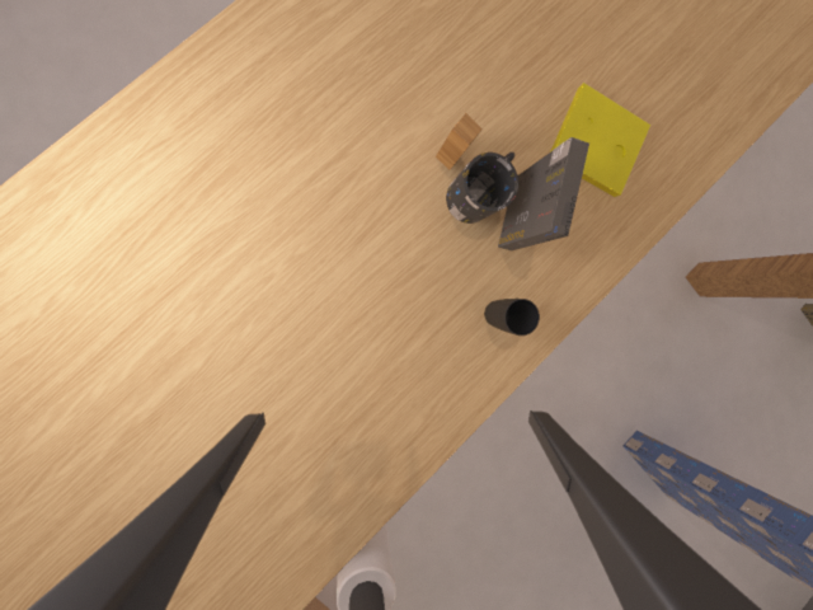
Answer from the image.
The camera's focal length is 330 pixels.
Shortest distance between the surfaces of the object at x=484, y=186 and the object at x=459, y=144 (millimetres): 16 millimeters
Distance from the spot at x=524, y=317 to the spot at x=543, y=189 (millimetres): 181 millimeters
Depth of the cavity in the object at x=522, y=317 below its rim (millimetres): 79 millimeters
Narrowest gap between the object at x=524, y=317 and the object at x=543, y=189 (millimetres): 78 millimeters
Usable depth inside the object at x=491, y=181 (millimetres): 79 millimeters
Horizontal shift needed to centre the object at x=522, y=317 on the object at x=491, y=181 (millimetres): 187 millimeters
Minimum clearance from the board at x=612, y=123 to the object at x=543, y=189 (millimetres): 53 millimeters
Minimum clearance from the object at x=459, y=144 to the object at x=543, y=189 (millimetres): 93 millimeters
